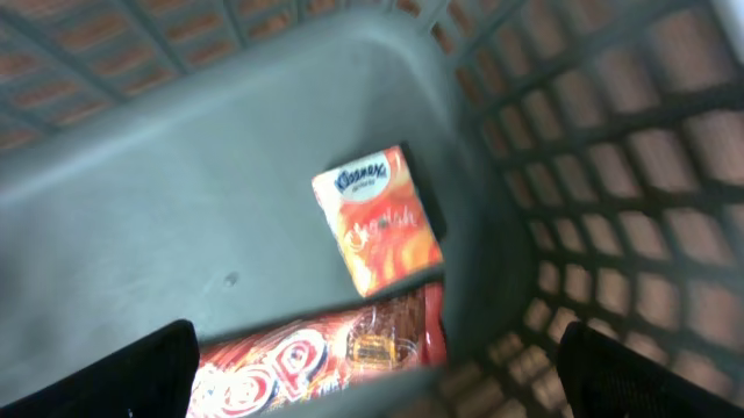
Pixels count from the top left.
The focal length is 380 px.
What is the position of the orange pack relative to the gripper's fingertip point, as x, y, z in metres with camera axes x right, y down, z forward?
(-0.004, -0.044, 0.118)
